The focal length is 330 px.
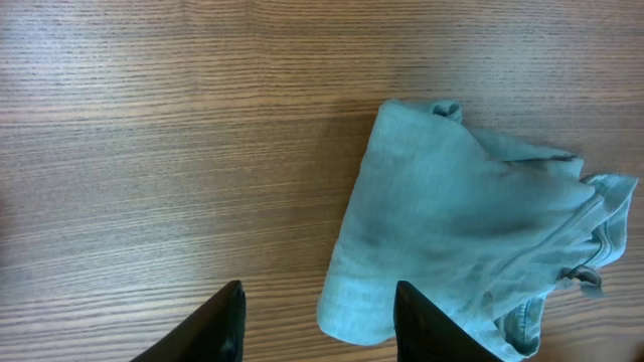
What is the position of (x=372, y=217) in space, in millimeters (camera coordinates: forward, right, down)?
(206, 31, 23)

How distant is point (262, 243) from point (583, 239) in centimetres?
24.2

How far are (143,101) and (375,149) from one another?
14.5 cm

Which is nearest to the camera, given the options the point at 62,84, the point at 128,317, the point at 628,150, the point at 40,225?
the point at 62,84

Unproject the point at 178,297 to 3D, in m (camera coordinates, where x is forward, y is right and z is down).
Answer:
(0.248, -0.110, 0.088)

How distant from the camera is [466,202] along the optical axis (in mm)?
212

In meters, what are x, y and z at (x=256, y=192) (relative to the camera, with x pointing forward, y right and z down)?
(0.232, -0.047, 0.008)

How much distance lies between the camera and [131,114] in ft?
0.657

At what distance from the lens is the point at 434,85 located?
231mm

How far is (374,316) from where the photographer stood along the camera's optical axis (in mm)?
223

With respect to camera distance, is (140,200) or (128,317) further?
(128,317)

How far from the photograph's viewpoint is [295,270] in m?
0.260

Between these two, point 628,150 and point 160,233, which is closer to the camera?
point 160,233

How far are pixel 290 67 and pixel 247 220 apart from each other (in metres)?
0.111

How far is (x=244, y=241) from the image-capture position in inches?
9.57

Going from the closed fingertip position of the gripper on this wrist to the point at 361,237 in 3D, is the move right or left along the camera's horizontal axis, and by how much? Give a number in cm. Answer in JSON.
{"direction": "right", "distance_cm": 2.6}

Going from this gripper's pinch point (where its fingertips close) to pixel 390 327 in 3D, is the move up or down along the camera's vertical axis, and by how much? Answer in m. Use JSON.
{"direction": "down", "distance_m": 0.069}

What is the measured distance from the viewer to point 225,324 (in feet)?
0.252

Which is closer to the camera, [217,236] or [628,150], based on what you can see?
[217,236]

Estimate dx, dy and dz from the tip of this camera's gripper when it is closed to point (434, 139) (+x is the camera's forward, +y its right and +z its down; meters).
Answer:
(0.099, 0.067, -0.059)

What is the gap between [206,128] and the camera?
0.693 ft

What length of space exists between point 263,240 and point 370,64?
14.7cm

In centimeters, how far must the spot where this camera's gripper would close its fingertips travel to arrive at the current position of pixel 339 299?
13.2

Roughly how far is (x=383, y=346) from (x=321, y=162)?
0.193m

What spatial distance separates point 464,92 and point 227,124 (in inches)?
6.65

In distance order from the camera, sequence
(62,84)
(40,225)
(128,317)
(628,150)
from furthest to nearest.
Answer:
(628,150) > (128,317) > (40,225) > (62,84)

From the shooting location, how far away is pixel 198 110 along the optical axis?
0.679ft
